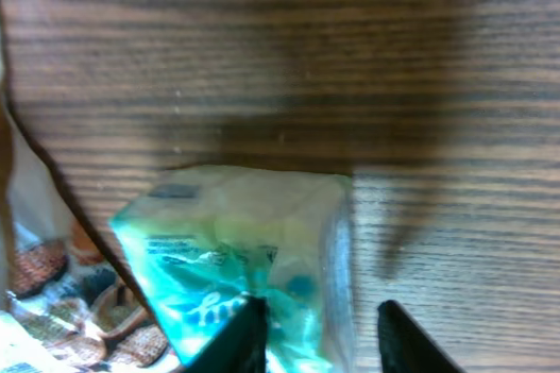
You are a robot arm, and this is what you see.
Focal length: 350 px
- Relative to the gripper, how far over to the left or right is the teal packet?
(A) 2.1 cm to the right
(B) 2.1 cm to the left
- B
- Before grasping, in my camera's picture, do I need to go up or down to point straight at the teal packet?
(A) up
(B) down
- A
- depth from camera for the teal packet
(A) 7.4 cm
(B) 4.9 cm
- A
